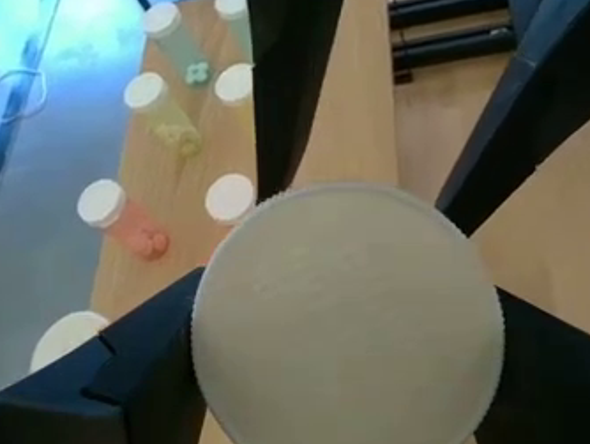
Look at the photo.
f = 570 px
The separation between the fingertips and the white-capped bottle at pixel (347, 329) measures 16 mm.
